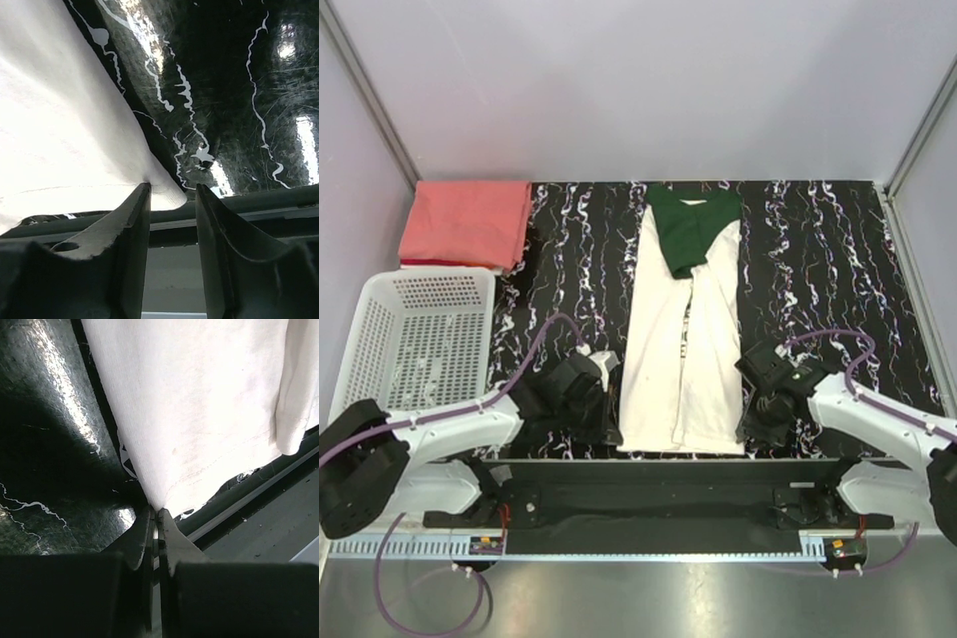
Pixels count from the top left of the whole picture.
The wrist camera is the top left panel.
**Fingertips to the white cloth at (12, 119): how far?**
3.3 inches

